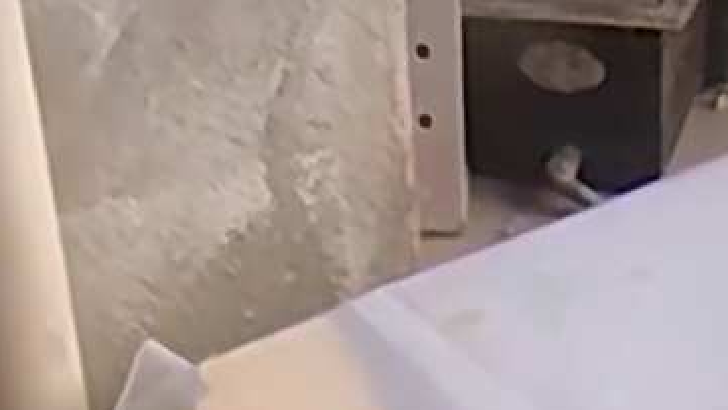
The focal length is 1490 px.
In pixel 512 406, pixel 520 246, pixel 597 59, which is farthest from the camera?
pixel 597 59

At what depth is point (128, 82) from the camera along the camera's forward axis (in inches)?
25.81

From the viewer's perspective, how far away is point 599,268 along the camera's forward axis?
66.4 cm

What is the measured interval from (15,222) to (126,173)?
8.2cm

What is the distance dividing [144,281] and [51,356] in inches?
3.17

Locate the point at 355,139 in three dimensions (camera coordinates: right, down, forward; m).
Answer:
(-0.004, -0.032, 0.717)

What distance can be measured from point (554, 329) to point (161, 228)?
0.194m

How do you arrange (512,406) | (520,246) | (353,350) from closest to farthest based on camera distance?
(512,406), (353,350), (520,246)

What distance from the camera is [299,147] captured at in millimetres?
706

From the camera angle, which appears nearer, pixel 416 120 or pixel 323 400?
pixel 323 400

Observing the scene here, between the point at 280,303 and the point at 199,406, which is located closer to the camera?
the point at 199,406

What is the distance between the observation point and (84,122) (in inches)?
25.74

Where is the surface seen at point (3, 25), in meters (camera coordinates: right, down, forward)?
(-0.135, -0.067, 0.572)

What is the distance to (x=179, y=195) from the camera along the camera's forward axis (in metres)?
0.694

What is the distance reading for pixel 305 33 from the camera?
0.682 m

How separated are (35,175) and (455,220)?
0.871 feet

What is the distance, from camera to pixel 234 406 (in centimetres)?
61.6

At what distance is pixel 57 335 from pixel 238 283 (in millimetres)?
116

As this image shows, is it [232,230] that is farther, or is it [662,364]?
[232,230]

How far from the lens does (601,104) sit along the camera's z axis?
2.669ft

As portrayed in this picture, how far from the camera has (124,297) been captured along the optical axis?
2.308 ft

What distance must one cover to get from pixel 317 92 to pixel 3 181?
16.2cm

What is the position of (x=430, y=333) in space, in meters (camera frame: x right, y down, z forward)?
(0.029, 0.055, 0.634)
